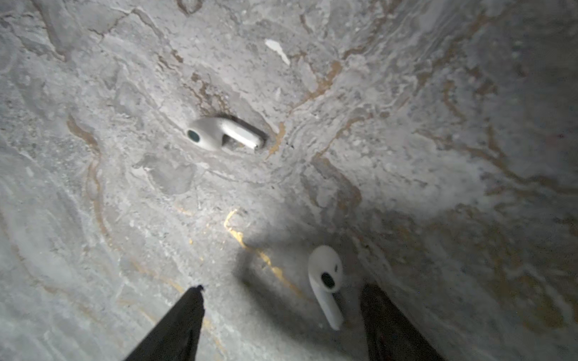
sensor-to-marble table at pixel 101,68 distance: 123 millimetres.
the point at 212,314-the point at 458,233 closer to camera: The point at 458,233.
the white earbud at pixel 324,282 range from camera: 105 millimetres.
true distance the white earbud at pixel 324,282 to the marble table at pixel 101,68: 153 millimetres.
